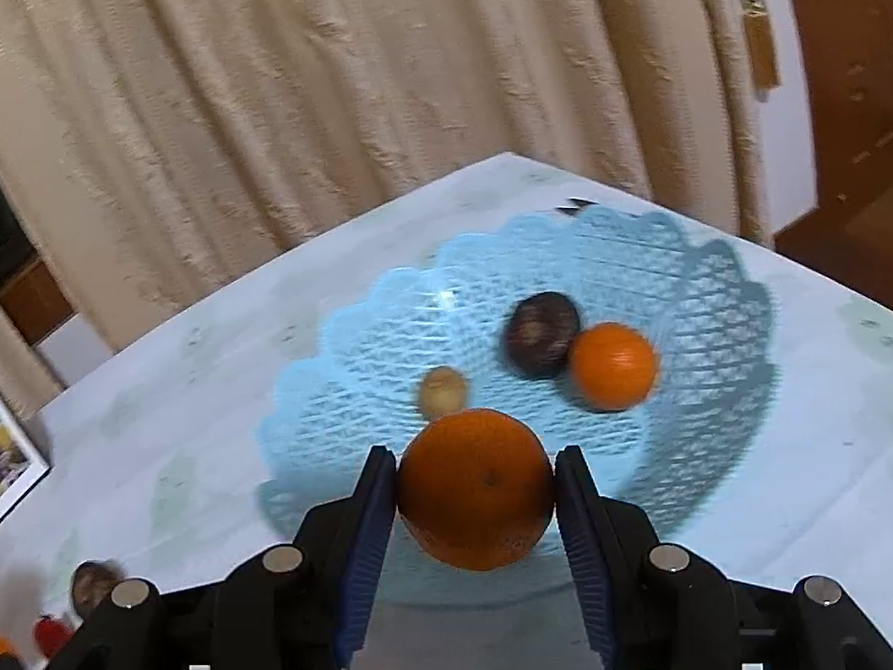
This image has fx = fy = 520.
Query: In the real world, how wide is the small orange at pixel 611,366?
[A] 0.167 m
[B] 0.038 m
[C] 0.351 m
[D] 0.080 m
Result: B
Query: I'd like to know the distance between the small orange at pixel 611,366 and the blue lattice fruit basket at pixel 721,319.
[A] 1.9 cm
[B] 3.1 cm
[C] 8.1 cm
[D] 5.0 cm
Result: D
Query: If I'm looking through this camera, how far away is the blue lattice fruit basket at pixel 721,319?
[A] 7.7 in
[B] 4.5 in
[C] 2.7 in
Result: A
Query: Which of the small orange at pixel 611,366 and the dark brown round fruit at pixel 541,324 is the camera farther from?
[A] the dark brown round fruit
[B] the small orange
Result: A
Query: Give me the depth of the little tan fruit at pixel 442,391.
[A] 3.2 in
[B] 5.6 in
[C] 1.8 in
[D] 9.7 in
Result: D
